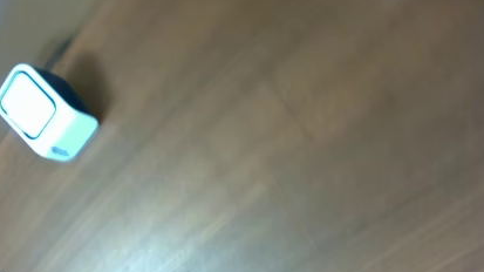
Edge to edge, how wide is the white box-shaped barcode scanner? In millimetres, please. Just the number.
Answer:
99
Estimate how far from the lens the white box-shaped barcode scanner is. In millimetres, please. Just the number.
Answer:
527
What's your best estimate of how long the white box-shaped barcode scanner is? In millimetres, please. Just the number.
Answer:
141
